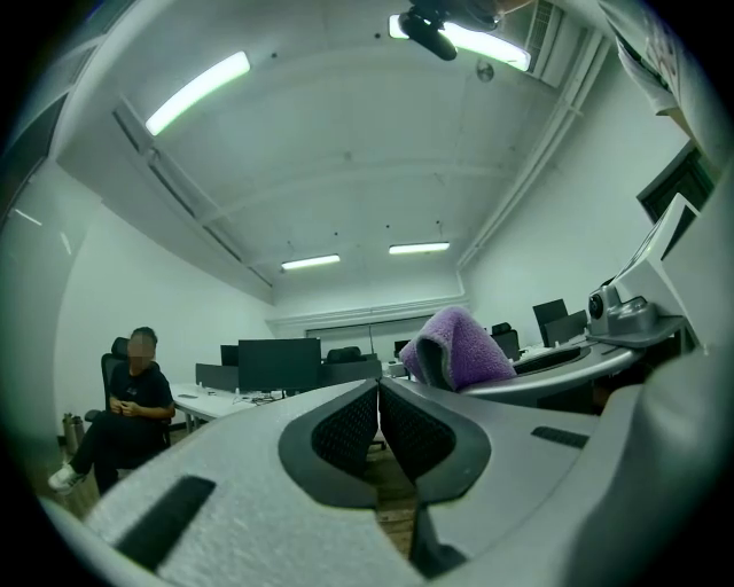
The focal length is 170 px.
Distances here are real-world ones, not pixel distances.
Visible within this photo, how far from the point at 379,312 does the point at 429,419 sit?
13.718 ft

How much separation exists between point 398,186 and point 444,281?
2.60 m

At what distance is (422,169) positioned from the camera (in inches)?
84.24

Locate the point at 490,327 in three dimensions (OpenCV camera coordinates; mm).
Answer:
(2501, 736, 3296)

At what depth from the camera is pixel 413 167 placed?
6.959 ft

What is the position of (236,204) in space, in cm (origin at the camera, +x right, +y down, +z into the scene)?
(-224.1, -145.2, 221.7)

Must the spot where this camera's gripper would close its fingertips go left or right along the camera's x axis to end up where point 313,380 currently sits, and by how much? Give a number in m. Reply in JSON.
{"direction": "left", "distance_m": 0.434}

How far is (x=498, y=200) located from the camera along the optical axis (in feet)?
9.02

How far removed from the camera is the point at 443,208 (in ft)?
9.83

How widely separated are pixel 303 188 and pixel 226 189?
135.0cm

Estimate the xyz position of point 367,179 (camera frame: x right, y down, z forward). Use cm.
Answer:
(-10.0, -176.4, 239.9)

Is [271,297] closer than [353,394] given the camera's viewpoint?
No

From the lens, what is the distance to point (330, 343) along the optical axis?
14.429 feet

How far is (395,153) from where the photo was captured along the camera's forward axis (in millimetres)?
2019

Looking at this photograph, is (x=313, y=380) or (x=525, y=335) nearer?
(x=313, y=380)

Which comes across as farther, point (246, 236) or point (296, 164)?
point (246, 236)

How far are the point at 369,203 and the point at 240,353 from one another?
9.361 ft

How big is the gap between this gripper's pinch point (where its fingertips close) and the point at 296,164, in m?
2.90

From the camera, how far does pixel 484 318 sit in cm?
348.3

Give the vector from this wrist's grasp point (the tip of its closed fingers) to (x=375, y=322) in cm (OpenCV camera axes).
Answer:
(3.4, 71.6, 434.7)

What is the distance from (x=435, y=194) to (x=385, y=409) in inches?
132.24

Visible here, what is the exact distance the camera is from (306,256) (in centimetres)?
390.8

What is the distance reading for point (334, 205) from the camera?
2809 millimetres

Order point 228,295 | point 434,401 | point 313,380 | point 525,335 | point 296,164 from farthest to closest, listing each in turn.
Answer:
point 228,295 > point 525,335 > point 296,164 > point 313,380 > point 434,401

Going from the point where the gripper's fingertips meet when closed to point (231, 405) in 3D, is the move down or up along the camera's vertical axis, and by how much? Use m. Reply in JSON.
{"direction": "down", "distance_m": 0.727}

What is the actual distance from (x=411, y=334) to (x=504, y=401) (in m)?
4.47

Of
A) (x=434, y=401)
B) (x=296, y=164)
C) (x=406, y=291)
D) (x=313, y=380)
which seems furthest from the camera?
(x=406, y=291)
